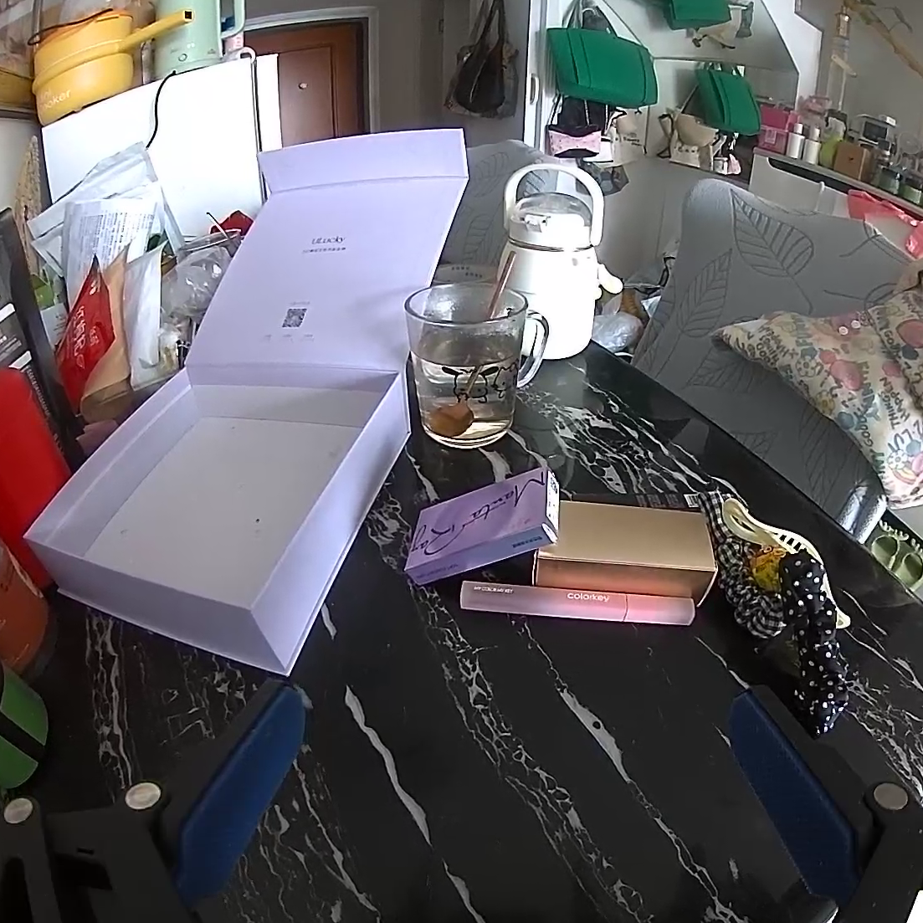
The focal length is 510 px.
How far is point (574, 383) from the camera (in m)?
0.471
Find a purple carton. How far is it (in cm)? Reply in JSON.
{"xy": [505, 519], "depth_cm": 27.4}
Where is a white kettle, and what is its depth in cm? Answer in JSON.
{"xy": [552, 228], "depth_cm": 39.8}
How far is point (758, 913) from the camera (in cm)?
16.9
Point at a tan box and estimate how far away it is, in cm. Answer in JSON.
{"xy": [607, 549], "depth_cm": 27.3}
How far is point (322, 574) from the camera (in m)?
0.282
